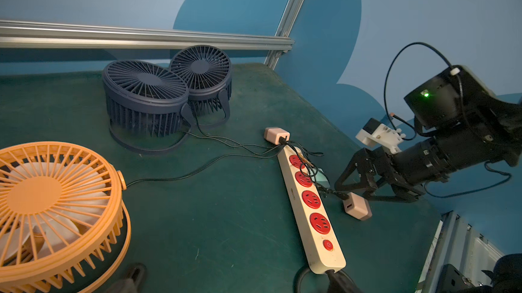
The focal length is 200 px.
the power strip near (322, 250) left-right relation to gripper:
right
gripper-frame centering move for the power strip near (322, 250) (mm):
right 133 / down 154
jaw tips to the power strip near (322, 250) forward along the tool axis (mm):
148
